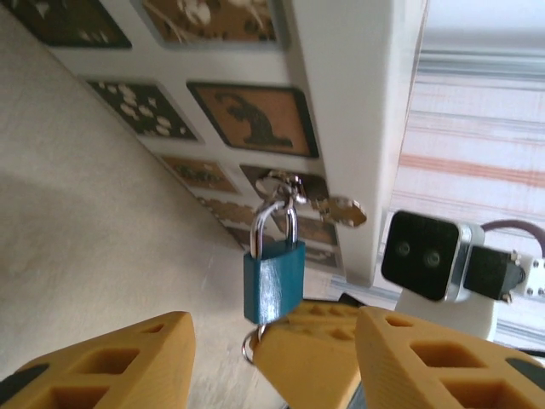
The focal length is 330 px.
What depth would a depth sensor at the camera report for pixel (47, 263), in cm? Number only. 9.6
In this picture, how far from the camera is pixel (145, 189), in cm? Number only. 12.7
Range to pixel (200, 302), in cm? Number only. 18.4
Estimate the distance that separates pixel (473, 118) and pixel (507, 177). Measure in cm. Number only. 14.5
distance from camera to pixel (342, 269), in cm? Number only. 18.1
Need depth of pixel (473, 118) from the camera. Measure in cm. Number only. 71.1
